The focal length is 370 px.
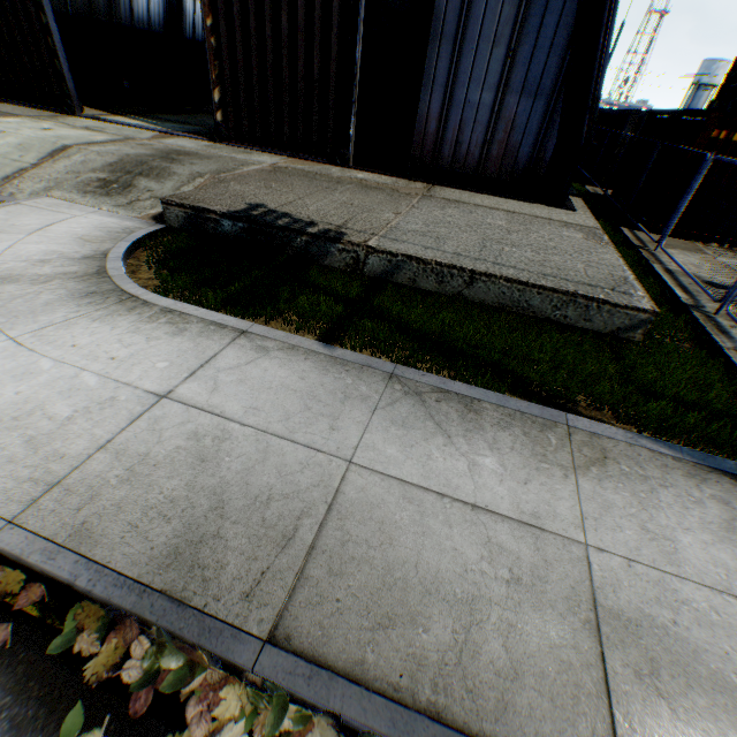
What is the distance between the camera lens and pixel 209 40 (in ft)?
34.4

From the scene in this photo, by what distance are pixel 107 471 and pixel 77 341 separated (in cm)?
196

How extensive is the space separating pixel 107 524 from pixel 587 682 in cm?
309

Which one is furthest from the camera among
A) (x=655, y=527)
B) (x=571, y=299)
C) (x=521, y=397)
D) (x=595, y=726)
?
(x=571, y=299)

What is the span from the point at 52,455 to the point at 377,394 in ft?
8.97

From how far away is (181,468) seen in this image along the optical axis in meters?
2.87

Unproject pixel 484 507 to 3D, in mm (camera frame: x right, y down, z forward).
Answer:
(910, 1091, 2898)

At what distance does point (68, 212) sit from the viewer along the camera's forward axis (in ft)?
22.7

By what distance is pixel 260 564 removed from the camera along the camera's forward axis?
237 cm

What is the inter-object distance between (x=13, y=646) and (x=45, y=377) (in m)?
2.30

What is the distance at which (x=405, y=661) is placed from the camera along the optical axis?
2055 millimetres

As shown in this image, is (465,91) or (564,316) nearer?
(564,316)

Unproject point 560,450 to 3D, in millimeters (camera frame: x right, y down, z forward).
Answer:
(1809, 777, 3477)

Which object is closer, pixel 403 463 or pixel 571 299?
pixel 403 463

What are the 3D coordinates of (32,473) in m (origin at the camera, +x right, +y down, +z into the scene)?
(-2.45, 0.77, 2.69)

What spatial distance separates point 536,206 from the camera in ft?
32.0

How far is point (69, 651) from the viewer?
2.08 meters

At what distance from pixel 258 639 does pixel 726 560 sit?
3.38 m

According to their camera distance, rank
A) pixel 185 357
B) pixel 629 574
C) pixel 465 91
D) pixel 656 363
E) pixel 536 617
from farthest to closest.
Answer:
pixel 465 91, pixel 656 363, pixel 185 357, pixel 629 574, pixel 536 617

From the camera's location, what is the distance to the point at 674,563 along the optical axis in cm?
270

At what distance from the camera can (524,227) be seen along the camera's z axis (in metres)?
7.90

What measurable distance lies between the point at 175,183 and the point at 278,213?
3208mm

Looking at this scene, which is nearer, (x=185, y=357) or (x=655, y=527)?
(x=655, y=527)
